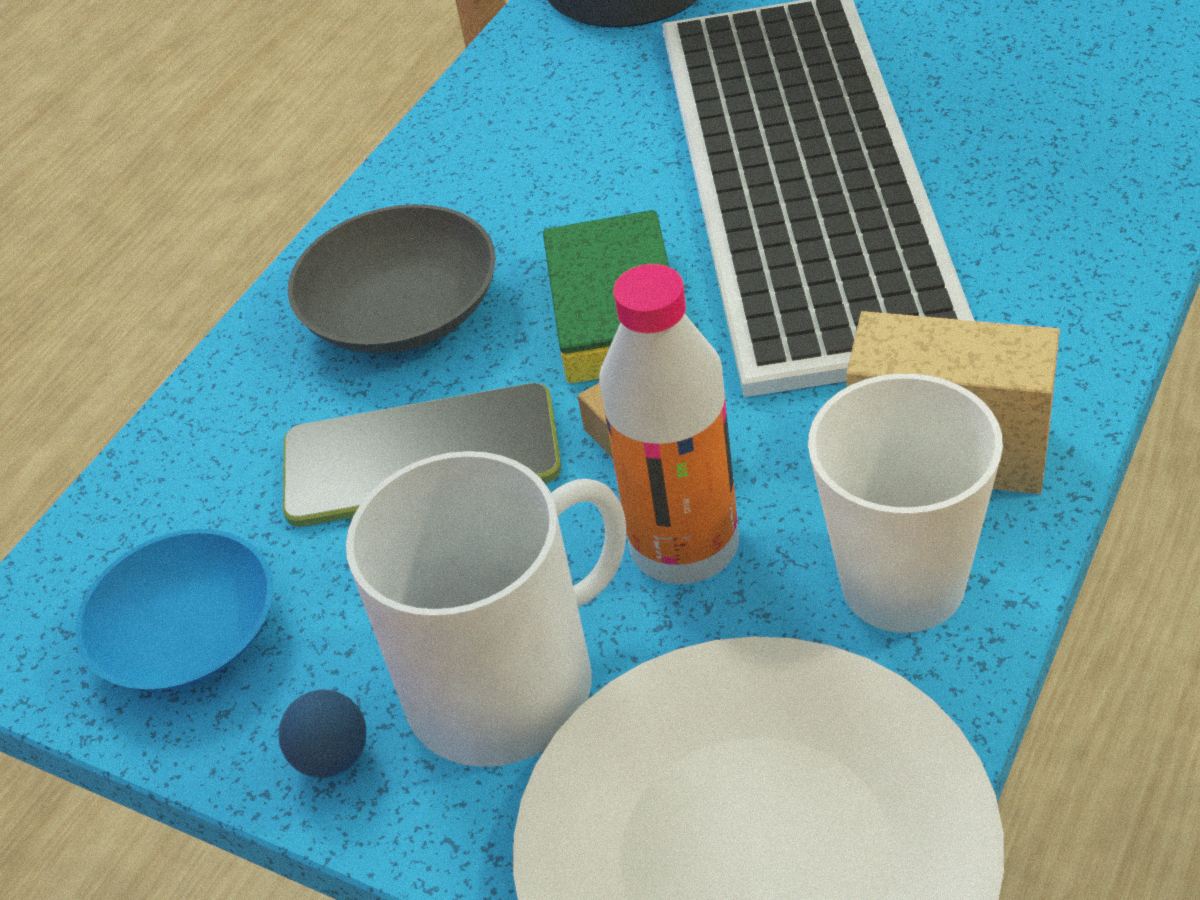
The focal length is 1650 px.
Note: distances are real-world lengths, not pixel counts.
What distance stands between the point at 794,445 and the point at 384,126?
1.770 meters

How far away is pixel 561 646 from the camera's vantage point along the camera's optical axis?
0.724 metres

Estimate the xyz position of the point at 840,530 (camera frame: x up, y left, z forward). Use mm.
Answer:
(-36, -107, 731)

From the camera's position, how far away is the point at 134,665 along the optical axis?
0.812m

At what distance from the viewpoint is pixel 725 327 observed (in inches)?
36.72

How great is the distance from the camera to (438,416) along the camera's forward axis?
0.901m

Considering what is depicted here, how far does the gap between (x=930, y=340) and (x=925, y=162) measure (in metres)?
0.246

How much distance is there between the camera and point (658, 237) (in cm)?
94.8

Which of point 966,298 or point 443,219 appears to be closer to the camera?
point 966,298

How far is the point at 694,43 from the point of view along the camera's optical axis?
3.611 feet

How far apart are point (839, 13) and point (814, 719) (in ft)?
1.820

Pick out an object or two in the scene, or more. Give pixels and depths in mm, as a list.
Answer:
- keyboard (804, 188): 981 mm
- ball (322, 733): 733 mm

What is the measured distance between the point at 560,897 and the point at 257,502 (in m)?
0.304

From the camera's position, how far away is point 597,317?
2.977ft

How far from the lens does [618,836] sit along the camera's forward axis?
2.344 ft

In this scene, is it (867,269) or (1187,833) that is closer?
(867,269)

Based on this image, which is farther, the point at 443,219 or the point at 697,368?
the point at 443,219

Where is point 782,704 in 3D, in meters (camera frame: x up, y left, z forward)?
(-0.115, -0.082, 0.744)
